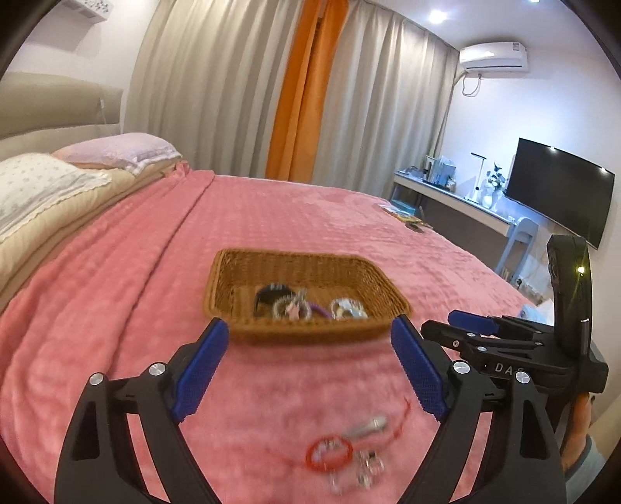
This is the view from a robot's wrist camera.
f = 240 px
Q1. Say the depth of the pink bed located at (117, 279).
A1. 30.5 cm

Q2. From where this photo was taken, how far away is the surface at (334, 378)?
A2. 26.6 cm

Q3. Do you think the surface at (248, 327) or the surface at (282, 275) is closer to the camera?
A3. the surface at (248, 327)

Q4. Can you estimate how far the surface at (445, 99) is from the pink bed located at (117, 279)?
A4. 300.9 cm

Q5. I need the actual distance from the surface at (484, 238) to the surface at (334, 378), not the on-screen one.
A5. 178.0 cm

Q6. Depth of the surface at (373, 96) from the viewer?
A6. 185.3 cm

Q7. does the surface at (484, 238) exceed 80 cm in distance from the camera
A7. yes

